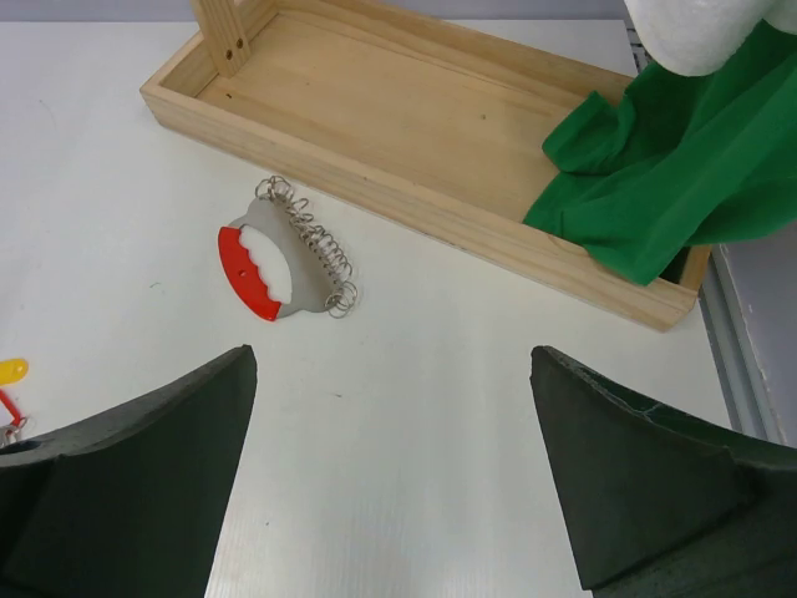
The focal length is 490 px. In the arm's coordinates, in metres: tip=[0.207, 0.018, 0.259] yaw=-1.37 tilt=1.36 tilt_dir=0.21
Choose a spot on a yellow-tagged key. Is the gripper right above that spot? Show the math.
Yellow-tagged key: at (15, 368)
Spot straight below the gripper: (408, 470)
Error right in the image ≈ -0.342 m
Error up in the image ≈ 0.085 m
Image right, in the arm's axes = (cos(yaw), sin(yaw)) = (cos(-1.37), sin(-1.37)) = (0.199, -0.980)
Image up, in the arm's axes = (-sin(yaw), cos(yaw)) = (0.980, 0.199)
Move = error right × image right + error up × image up = -0.342 × (0.199, -0.980) + 0.085 × (0.980, 0.199) = (0.015, 0.352) m
Goal = tip + move = (0.207, 0.018) + (0.015, 0.352) = (0.222, 0.370) m
Length of the move = √(0.015² + 0.352²) = 0.352 m
Lined up (within 0.02 m)? 0.352 ≥ 0.02, so no
